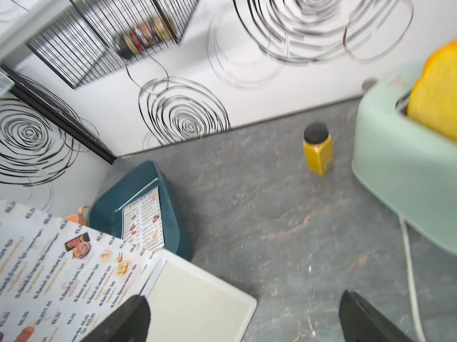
1. If an object sitting exactly at the photo's centre swapped places with the menu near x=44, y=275, which way would that object move, right or left?
left
2. If the picture loses rows of pixels from its top, does the menu outlast the yellow spice bottle near x=317, y=137?
yes
3. Suppose the robot is aiming for the menu but is positioned above the yellow spice bottle near x=317, y=137 by mistake. To fix this, should it move right or left?
left
4. Reading the picture downward from its upper edge, which comes last, the menu or the yellow spice bottle near x=317, y=137?
the menu
5. Seen from the camera, to align the gripper with the yellow spice bottle near x=317, y=137, should I move the yellow spice bottle near x=317, y=137 right or left?
left
6. If a function returns true when its first argument is nearer the camera, does `check(the yellow spice bottle near x=317, y=137, the menu)` return true?
no
